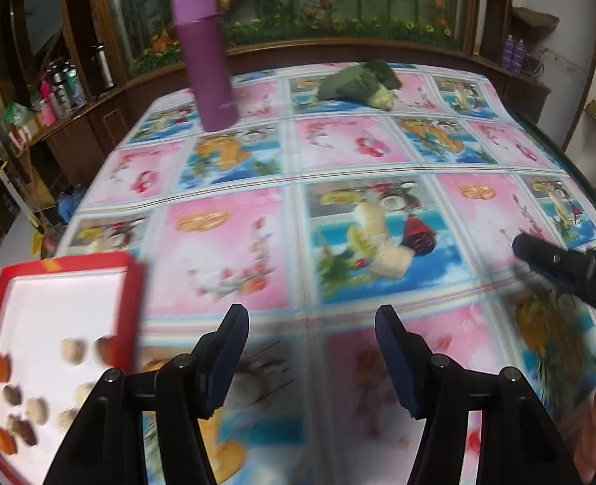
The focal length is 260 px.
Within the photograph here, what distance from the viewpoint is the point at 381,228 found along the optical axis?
21.8 cm

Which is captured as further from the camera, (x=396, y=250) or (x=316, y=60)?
(x=316, y=60)

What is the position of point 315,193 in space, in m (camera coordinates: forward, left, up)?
(0.249, -0.017, 0.047)

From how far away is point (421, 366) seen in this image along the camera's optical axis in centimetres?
7.1

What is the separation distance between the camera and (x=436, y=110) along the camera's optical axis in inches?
14.48

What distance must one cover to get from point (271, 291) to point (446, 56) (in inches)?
55.80

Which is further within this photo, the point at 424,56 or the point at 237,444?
the point at 424,56

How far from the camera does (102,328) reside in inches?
6.62

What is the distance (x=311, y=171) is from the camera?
0.892ft

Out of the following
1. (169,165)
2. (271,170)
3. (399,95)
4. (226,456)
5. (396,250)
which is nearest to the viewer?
(226,456)

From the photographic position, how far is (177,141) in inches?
14.01

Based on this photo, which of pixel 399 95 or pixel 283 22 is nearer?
pixel 399 95

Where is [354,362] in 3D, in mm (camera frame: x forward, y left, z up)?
(153, -36, -77)

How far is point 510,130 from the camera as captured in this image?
1.098 feet

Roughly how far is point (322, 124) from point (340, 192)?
150 mm

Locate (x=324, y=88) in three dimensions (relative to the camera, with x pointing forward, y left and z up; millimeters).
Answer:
(368, -41, 247)

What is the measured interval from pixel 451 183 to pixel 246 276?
232mm

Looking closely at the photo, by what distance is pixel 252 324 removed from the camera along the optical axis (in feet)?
0.58

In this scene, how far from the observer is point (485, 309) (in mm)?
160

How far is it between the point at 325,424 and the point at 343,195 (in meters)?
0.19

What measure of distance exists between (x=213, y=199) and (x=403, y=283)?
0.20 m

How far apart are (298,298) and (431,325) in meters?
0.10

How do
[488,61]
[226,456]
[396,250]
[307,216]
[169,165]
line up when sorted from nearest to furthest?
[226,456] → [396,250] → [307,216] → [169,165] → [488,61]
